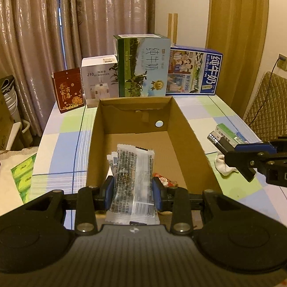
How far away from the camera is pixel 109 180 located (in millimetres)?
132

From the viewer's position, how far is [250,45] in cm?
71.7

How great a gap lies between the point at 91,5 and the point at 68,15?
205mm

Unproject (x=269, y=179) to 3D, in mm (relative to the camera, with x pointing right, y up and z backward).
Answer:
(111, -32, -110)

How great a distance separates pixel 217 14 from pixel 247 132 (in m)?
0.59

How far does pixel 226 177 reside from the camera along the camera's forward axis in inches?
16.36

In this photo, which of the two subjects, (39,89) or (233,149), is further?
(39,89)

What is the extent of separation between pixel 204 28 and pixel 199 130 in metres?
0.55

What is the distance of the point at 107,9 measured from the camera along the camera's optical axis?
1.00 metres

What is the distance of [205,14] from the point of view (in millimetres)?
592

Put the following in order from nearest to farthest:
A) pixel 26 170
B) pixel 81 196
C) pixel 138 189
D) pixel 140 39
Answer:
1. pixel 81 196
2. pixel 138 189
3. pixel 140 39
4. pixel 26 170

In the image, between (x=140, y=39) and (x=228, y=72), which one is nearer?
(x=140, y=39)

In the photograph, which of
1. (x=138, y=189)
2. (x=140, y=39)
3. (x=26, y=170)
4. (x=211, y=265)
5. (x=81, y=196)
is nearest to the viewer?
(x=211, y=265)

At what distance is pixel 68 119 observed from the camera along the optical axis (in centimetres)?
57.1

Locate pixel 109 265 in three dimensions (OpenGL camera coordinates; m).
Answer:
(-0.010, -0.039, -0.041)

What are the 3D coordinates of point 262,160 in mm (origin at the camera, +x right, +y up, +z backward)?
(117, -17, -131)

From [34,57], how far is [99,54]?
24.23 inches

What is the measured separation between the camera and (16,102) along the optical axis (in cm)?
110.8

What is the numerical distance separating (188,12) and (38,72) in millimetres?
1339

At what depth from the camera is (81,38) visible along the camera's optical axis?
1.14 metres

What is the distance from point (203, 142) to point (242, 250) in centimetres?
50.3

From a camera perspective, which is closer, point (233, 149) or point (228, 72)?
point (233, 149)

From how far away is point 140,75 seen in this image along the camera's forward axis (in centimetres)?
59.7
